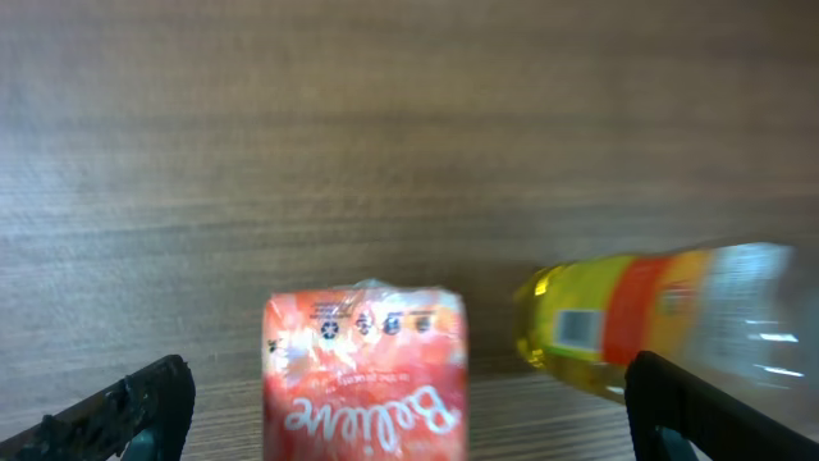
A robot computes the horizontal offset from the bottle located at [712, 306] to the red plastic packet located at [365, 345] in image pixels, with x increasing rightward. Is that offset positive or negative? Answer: negative
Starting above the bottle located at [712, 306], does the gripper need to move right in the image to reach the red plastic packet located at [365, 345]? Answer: no
